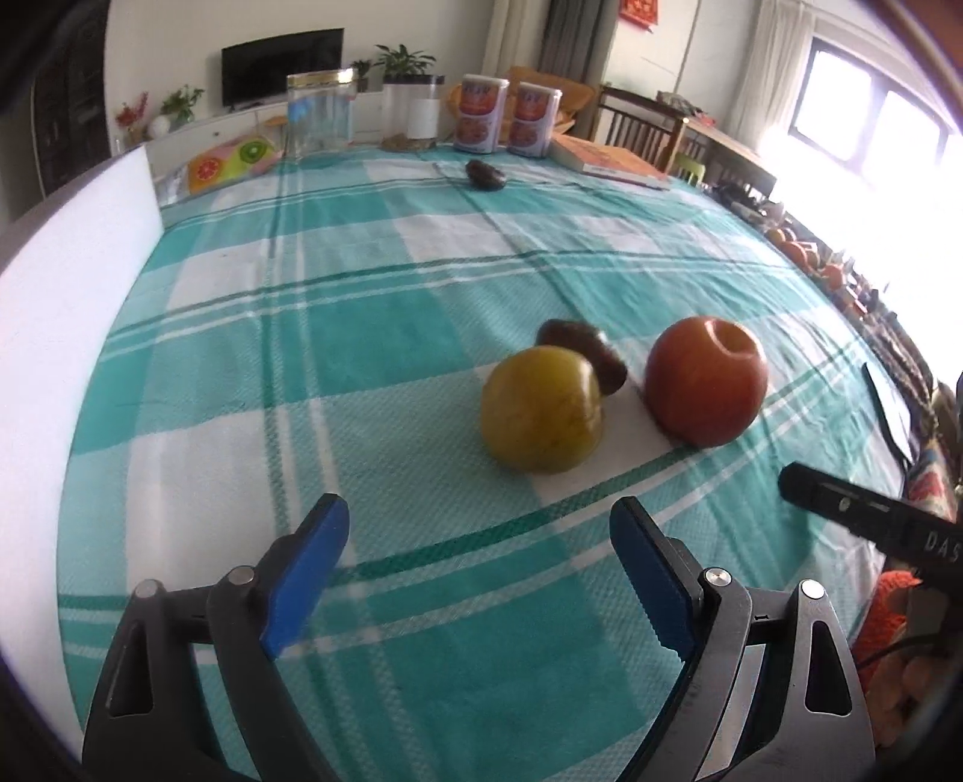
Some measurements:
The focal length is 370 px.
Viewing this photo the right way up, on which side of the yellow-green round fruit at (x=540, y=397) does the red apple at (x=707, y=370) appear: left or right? Right
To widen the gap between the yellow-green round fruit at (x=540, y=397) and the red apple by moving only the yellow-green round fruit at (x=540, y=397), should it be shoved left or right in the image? Left
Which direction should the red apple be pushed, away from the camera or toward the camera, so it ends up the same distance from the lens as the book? Away from the camera
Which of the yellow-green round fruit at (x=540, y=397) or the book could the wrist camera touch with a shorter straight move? The yellow-green round fruit
